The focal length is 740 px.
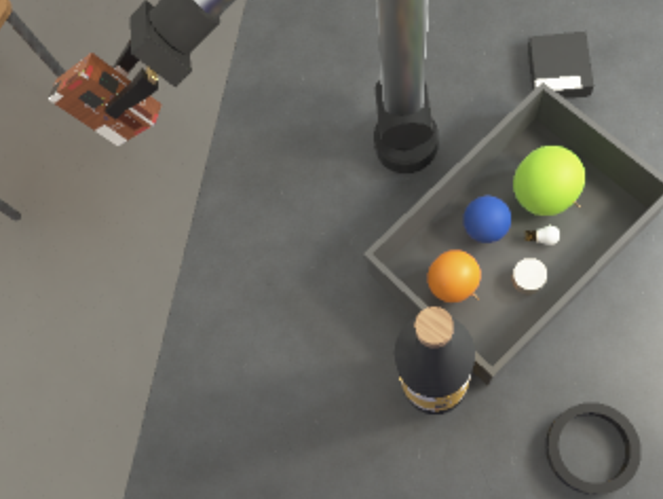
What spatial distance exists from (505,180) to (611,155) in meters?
0.128

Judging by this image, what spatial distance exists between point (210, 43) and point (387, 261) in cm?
146.5

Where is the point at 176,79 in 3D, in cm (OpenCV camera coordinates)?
(-15.6, -17.1, 75.6)

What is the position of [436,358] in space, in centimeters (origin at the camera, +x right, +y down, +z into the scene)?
(9.1, 9.5, 63.1)

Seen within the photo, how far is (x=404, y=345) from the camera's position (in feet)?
2.197

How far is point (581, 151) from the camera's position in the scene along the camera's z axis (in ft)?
3.011

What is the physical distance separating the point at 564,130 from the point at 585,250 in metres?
0.152

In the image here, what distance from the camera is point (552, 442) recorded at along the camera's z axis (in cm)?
80.0

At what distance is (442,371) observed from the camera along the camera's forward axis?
2.131 feet

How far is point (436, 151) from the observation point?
0.943 m

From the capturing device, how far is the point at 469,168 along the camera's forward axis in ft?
2.922

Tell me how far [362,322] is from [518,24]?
45.7 centimetres

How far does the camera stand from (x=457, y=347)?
0.646 meters

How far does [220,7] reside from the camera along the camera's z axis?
0.739 meters
